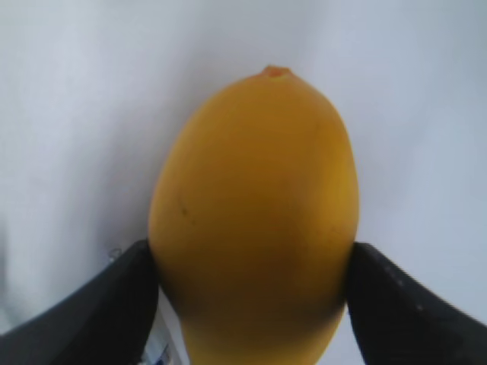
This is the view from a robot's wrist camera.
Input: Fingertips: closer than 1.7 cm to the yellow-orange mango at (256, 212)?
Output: Nope
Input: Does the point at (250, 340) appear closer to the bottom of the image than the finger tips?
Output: Yep
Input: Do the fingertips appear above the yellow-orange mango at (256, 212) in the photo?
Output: Nope
